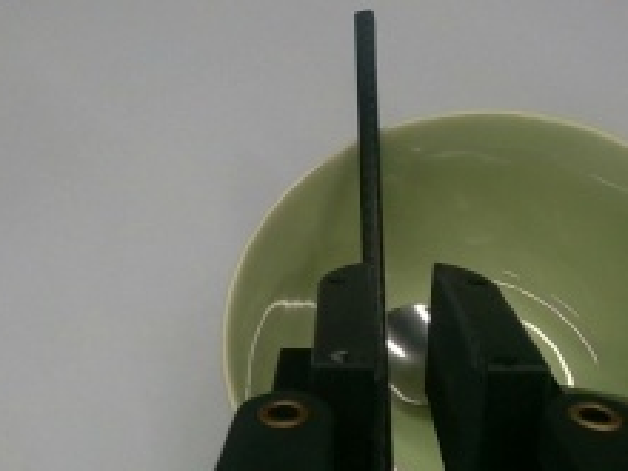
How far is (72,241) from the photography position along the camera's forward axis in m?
0.266

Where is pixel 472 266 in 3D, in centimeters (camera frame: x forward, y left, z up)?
(20.0, -5.2, -1.0)

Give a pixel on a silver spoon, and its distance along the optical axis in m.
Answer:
(409, 338), 0.193 m

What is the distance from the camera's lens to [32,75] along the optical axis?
13.40 inches

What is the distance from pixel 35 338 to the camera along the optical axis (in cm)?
24.0

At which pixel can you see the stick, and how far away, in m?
(366, 141), 0.167 m

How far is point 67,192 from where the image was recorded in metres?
0.284

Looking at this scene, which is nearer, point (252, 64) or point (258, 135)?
point (258, 135)

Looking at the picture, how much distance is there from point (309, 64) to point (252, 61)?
0.099 ft

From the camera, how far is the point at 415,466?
18.0cm

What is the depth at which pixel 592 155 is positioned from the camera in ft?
0.543

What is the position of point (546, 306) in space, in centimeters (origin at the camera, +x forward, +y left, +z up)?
(19.1, -7.3, -2.3)

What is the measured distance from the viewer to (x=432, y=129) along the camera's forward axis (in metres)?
0.178

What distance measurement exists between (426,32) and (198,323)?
0.183 meters

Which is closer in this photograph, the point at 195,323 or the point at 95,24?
the point at 195,323

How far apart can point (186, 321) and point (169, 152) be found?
9.0cm

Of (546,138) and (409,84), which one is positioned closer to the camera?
(546,138)

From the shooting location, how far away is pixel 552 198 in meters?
0.179

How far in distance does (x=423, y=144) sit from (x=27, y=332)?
0.169 meters
